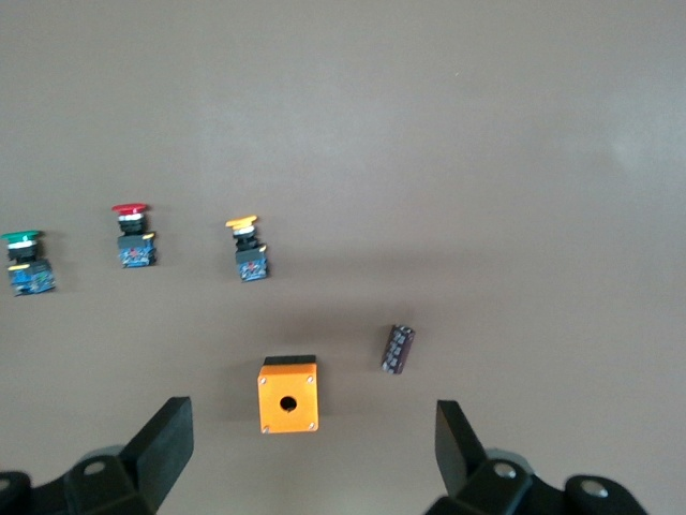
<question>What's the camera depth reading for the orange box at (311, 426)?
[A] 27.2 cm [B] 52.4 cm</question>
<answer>[B]</answer>
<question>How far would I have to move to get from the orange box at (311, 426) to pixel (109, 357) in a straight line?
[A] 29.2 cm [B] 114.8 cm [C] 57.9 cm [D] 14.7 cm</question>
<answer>[A]</answer>
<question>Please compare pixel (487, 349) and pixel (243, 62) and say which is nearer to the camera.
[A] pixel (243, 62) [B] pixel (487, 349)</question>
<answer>[A]</answer>
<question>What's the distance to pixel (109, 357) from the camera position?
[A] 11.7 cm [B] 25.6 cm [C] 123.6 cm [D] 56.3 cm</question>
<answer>[D]</answer>
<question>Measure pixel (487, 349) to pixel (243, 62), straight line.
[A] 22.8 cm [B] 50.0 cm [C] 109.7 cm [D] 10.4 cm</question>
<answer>[B]</answer>
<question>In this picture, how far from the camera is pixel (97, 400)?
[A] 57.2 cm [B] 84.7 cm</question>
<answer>[A]</answer>
